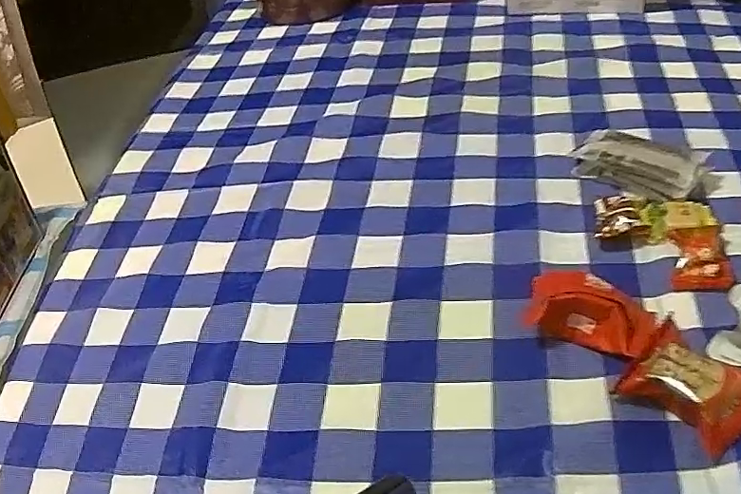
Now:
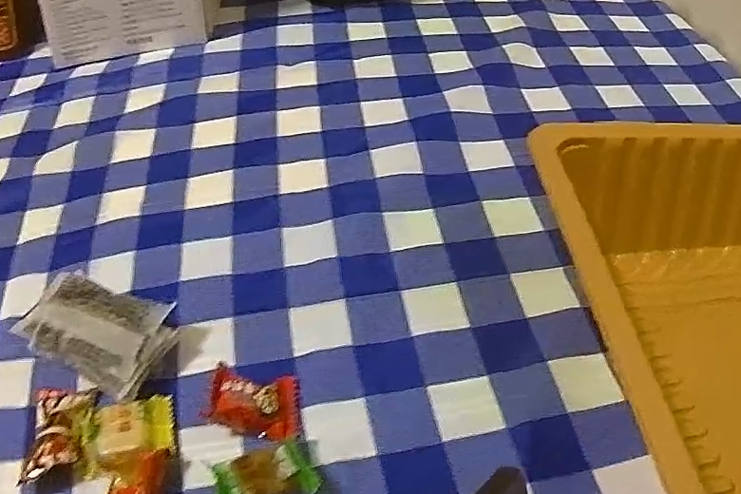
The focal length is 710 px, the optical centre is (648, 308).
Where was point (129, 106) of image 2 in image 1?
[597, 45]
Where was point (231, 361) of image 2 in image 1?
out of view
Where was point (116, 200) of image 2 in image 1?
[616, 99]
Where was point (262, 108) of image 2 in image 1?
[709, 60]
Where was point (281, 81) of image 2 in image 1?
[716, 45]
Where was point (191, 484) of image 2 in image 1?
[734, 254]
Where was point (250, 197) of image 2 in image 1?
[723, 109]
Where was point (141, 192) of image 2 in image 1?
[635, 96]
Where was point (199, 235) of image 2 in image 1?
[695, 125]
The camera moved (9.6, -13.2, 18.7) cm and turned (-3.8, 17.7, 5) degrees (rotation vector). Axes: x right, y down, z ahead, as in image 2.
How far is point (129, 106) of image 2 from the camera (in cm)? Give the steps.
In image 1: (597, 45)
Lens distortion: too large to triangulate
Estimated depth ≈ 36.4 cm
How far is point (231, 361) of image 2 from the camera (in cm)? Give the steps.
In image 1: out of view, so can't triangulate
Estimated depth ≈ 27.5 cm
